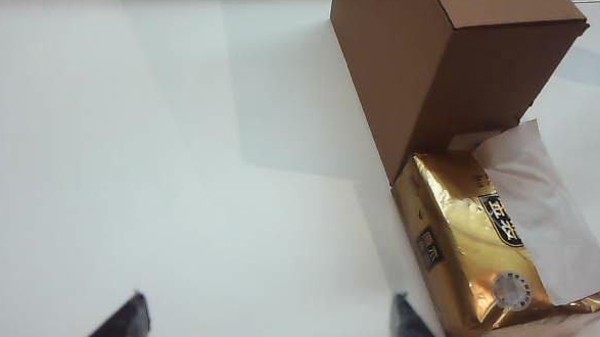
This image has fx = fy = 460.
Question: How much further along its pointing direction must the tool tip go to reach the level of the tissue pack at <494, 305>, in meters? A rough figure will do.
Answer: 0.13 meters.

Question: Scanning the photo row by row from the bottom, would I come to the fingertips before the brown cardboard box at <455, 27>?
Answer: Yes.

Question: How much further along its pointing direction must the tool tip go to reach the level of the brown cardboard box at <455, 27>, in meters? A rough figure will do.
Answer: 0.20 meters.

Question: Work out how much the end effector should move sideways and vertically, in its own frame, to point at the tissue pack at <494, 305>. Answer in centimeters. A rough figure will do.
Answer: Right: 12 centimeters / down: 16 centimeters.

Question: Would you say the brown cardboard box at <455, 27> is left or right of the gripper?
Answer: Right.

